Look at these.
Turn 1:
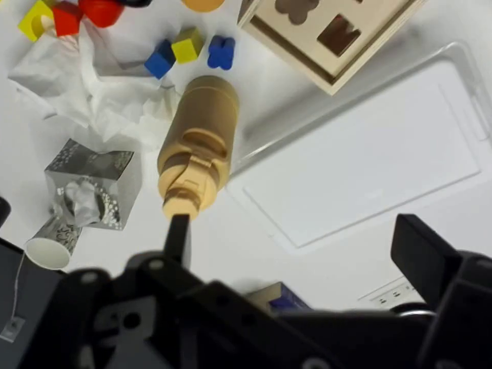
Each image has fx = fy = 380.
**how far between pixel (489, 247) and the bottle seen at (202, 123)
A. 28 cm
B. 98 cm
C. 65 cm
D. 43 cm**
C

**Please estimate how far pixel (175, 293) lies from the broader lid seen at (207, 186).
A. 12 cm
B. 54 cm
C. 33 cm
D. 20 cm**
C

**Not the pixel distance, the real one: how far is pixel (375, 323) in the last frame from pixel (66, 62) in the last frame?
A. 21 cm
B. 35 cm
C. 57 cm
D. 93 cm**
C

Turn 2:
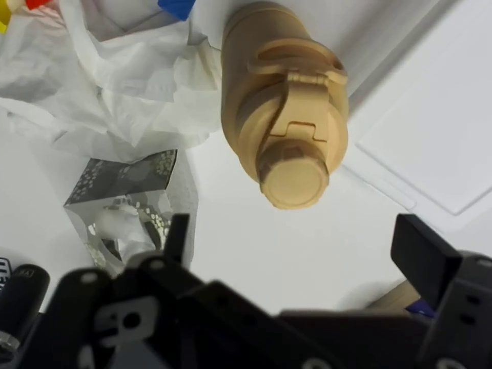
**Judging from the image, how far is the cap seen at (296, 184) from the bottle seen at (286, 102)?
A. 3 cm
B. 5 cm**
B

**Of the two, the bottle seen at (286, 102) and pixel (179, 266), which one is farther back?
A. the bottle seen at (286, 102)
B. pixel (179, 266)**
A

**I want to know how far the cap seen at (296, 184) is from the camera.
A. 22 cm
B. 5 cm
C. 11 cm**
A

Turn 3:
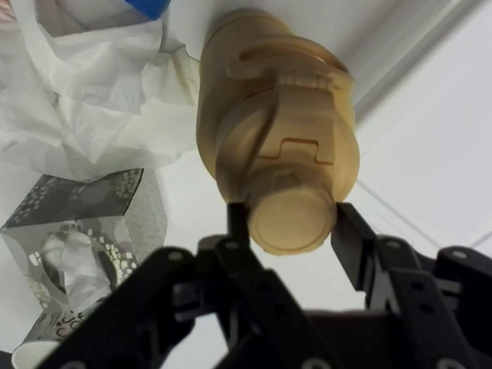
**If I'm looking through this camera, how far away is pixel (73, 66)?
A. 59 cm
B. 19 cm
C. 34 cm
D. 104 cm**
C

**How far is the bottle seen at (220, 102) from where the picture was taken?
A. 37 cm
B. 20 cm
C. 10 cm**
B

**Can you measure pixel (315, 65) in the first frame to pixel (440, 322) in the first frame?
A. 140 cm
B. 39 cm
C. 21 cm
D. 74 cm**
B

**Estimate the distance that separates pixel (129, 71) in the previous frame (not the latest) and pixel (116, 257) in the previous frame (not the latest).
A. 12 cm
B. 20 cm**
B

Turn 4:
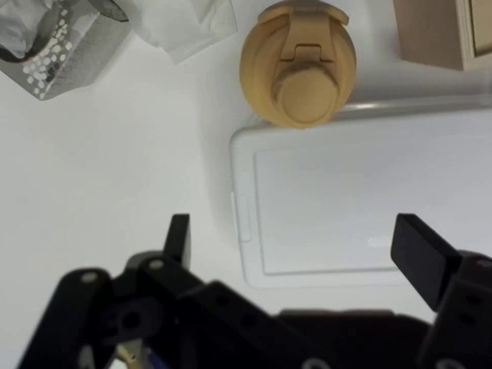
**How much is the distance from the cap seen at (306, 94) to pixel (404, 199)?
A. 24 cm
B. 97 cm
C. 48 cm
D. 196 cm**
A

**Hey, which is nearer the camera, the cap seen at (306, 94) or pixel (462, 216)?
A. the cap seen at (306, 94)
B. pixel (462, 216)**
A

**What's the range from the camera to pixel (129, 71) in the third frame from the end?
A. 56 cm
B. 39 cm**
B

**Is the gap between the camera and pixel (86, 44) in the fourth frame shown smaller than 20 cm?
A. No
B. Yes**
A

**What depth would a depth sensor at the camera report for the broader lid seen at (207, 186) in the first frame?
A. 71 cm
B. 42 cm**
B

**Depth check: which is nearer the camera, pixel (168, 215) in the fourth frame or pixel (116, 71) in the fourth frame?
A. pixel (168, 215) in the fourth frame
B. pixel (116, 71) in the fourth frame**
B

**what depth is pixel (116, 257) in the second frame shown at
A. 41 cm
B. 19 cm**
A

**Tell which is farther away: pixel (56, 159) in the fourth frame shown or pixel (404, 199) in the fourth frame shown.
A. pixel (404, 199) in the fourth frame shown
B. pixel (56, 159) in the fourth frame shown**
B

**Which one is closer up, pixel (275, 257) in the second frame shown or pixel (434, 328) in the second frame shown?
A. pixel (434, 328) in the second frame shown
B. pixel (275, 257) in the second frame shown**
A

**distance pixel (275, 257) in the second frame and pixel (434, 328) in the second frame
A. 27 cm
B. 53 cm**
B

